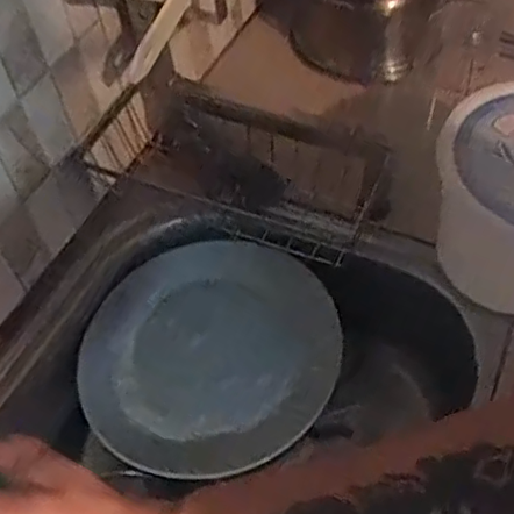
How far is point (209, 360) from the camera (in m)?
0.604
